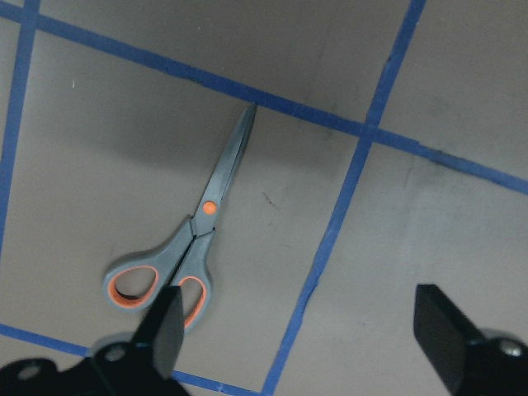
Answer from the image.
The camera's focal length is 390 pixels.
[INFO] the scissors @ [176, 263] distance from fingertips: 0.16 metres
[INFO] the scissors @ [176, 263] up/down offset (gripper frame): down 0.04 metres
